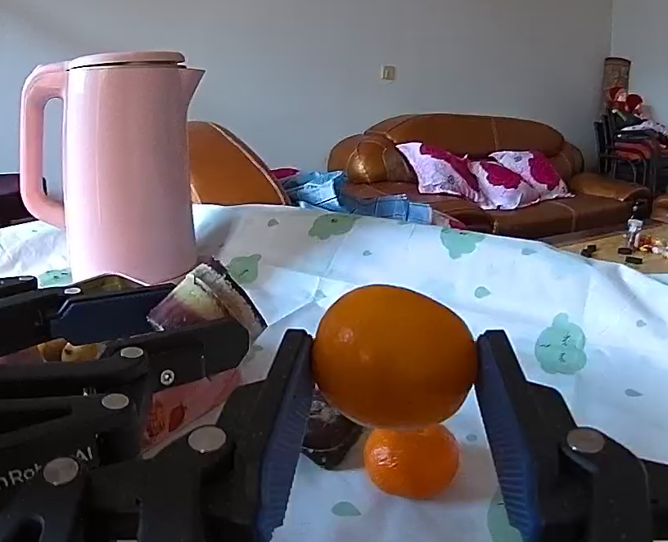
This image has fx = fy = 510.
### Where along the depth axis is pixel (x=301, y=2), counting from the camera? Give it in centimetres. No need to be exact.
Roughly 254cm from the viewpoint.

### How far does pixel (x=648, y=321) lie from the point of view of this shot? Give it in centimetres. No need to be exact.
Roughly 35cm.

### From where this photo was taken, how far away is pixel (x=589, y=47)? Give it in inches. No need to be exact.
147in, roughly.

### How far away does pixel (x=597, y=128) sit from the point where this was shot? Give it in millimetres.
Close to 3776mm.

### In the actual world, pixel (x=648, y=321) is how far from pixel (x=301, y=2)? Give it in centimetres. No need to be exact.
Looks like 272cm.

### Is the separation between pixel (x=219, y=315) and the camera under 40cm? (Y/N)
Y.

